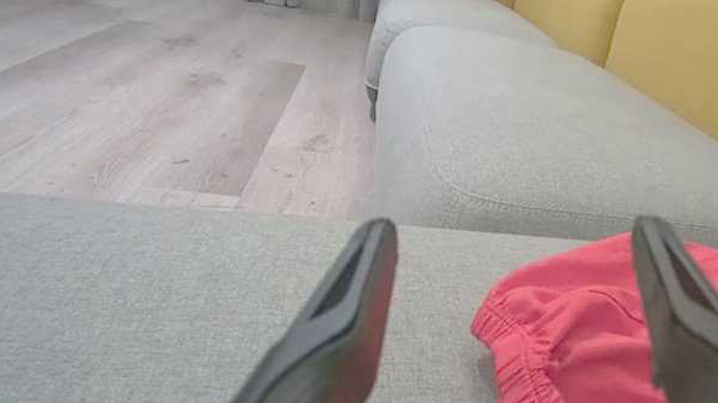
Please report the distance between the lens and pixel (627, 39).
[A] 3.00 m
[B] 1.45 m
B
How far is pixel (483, 211) from me, looking through this camera?
[A] 0.59 m
[B] 1.15 m
A
pixel (289, 81) vs pixel (626, 64), which is further away
[A] pixel (289, 81)
[B] pixel (626, 64)
A
Could you work out the distance between pixel (483, 211) and pixel (289, 81)?
[A] 1.61 m
[B] 3.14 m
A
